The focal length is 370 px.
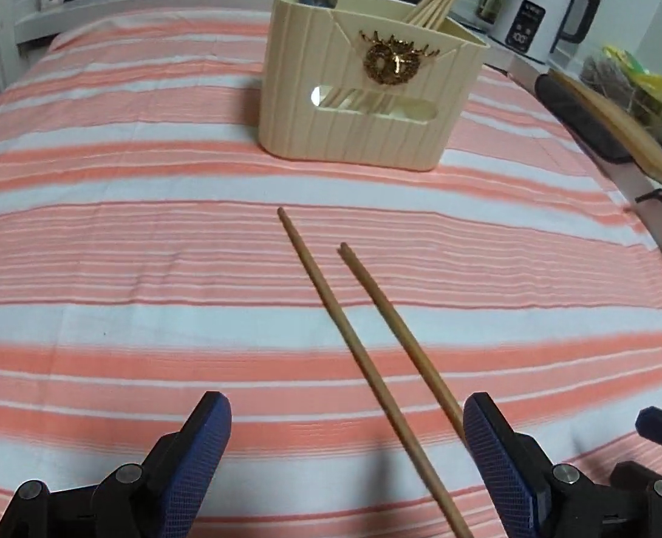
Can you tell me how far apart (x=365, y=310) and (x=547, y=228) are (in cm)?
21.5

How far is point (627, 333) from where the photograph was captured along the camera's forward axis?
24.4 centimetres

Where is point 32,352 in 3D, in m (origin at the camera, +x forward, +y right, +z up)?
(0.152, -0.163, -0.041)

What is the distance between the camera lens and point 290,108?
0.258 m

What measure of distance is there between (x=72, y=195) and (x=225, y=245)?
13.4 cm

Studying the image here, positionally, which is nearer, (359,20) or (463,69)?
(359,20)

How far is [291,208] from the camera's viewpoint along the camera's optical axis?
25.6 cm

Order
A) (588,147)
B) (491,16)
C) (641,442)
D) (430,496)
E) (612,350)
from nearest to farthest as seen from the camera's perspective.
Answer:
(430,496)
(641,442)
(612,350)
(588,147)
(491,16)

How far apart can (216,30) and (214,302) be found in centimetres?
51.3

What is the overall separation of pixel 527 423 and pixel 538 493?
0.472 feet

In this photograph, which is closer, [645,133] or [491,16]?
[645,133]

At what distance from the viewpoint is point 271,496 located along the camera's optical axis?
0.139 metres

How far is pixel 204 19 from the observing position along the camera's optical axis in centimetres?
49.4

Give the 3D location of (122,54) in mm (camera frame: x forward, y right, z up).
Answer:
(402, -291, 304)

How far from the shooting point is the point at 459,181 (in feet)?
1.055

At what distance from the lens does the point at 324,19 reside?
0.204 m

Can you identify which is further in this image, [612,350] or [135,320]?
[612,350]

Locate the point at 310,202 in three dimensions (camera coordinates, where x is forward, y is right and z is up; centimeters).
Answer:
(26.3, -1.4, 4.7)

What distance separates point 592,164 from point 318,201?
44.5 centimetres

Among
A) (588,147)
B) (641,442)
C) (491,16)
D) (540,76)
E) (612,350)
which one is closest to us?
(641,442)

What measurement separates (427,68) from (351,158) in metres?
0.096

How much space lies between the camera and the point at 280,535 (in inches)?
5.02

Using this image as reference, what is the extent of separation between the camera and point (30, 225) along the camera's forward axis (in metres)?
0.202
